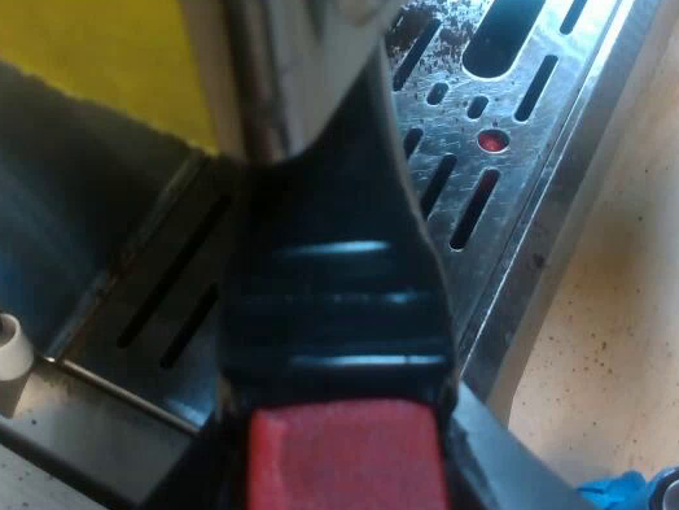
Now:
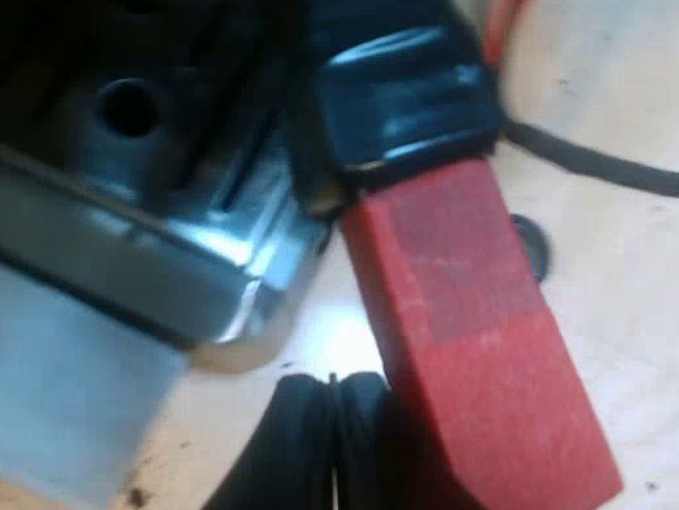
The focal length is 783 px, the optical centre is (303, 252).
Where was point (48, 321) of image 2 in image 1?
out of view
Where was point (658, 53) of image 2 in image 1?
out of view
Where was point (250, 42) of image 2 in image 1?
hidden
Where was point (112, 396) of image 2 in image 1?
out of view
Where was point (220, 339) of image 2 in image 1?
out of view
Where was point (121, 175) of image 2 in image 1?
hidden
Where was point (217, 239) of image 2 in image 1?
hidden
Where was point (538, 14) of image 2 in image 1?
out of view
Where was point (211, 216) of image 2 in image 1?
hidden
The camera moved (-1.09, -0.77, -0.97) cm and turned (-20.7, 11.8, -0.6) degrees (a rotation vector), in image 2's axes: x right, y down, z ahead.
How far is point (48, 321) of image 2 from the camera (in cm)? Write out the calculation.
Same point in image 1: out of view, so can't triangulate
Depth ≈ 23.1 cm
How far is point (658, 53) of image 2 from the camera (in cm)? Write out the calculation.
Same point in image 1: out of view, so can't triangulate
Depth ≈ 33.4 cm
